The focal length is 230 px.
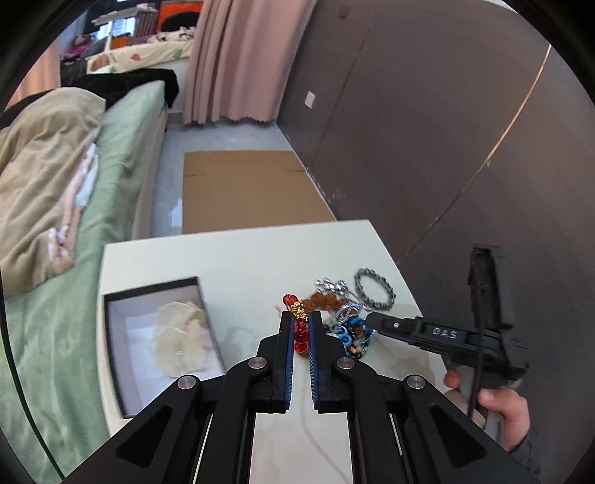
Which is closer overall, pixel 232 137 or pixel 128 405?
pixel 128 405

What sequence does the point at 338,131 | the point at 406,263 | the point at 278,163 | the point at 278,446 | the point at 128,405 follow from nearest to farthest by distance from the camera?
1. the point at 128,405
2. the point at 278,446
3. the point at 406,263
4. the point at 338,131
5. the point at 278,163

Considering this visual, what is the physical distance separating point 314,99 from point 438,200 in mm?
911

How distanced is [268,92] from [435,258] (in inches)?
55.43

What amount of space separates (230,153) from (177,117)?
55.3cm

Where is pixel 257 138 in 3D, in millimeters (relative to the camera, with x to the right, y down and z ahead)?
(-275, -792, 1349)

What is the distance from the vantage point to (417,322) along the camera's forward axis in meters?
0.165

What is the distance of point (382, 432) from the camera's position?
0.042 m

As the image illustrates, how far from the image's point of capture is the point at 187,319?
0.197m

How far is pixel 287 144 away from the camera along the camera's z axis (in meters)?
1.395

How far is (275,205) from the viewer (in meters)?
1.012

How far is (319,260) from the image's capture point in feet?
1.067

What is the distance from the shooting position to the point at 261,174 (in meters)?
1.125

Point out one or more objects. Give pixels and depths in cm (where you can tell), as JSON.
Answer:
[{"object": "red bracelet", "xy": [299, 328]}, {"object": "open box", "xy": [123, 372], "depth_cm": 14.3}, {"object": "counter", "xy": [238, 253], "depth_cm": 29.5}]

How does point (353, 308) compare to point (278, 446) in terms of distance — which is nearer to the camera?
point (278, 446)

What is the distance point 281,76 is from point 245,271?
58.77 inches

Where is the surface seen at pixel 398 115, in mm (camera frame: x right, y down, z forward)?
(346, -498, 632)

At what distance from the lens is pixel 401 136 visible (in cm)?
64.8
